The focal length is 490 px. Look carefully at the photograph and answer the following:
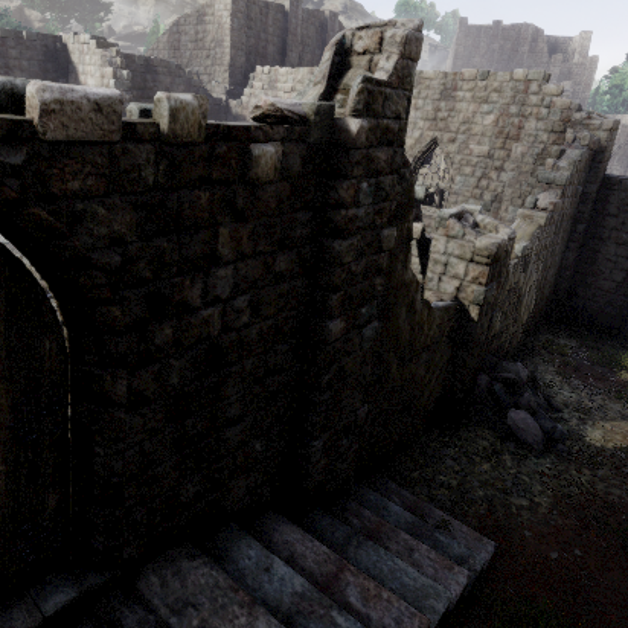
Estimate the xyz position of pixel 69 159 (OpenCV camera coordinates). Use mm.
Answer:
(-1748, -1118, 3268)

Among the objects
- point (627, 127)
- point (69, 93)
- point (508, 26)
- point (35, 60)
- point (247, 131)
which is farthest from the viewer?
point (508, 26)

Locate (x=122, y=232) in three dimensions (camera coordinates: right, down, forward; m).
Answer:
(-1.57, -0.69, 3.85)

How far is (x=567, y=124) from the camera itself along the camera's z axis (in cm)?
1743

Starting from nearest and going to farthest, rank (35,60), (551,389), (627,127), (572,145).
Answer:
(551,389)
(572,145)
(35,60)
(627,127)

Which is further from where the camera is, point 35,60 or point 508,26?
point 508,26

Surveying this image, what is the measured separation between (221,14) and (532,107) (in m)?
18.3

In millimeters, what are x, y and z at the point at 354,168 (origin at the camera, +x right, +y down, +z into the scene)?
(474, -1757, 5627)

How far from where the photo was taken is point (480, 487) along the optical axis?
1007 centimetres

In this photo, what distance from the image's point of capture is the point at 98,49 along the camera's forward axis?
17987mm

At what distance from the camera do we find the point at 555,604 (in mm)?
7898

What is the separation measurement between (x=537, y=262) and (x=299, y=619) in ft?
43.1

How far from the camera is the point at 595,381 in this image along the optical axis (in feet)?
49.8

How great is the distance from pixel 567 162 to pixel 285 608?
15.2 m

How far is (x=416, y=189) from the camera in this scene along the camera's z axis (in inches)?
467

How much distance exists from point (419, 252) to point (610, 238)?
10.9 meters

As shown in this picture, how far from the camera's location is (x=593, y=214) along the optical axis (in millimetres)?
18575

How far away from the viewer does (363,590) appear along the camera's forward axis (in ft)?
20.6

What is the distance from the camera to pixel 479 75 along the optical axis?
60.9 feet

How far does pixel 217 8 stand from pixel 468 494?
1095 inches

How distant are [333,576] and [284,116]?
544cm

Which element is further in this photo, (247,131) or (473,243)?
(473,243)

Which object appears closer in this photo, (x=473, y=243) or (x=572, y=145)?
(x=473, y=243)
